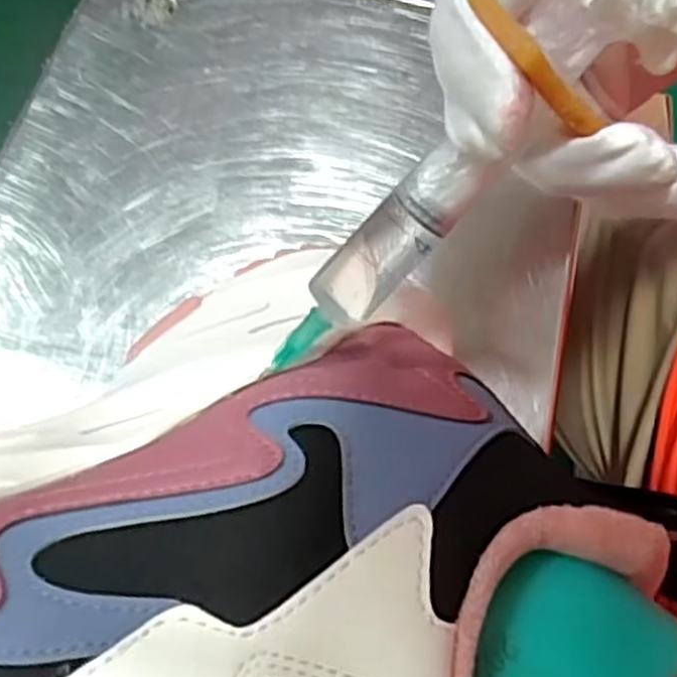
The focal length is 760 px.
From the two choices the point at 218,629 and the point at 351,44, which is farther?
the point at 351,44

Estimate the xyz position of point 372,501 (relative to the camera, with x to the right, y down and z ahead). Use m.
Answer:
(0.008, 0.032, 0.163)

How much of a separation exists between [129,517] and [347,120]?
0.201 m

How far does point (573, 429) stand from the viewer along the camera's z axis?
54.4 cm

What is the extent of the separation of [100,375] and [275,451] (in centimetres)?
13.2

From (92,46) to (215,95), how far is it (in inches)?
2.35

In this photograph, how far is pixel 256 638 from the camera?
147 millimetres

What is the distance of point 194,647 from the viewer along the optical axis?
14.5 centimetres

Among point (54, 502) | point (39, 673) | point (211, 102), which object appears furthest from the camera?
point (211, 102)

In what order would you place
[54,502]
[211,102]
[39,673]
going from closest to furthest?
1. [39,673]
2. [54,502]
3. [211,102]

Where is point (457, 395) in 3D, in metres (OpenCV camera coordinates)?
(0.031, 0.013, 0.194)

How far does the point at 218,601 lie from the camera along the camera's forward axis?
0.492ft

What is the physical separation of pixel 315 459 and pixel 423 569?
0.033 m

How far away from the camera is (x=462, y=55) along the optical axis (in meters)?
0.149

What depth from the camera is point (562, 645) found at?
16.2 centimetres

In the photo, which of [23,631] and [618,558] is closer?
[23,631]

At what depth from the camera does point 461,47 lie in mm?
149

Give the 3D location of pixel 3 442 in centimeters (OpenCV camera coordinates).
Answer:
(-7.6, 2.2, 18.5)

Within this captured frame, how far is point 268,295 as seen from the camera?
0.208 metres

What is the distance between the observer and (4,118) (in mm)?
353

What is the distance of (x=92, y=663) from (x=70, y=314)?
168 millimetres

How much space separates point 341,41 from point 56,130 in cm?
12.5

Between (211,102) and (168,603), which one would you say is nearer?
(168,603)
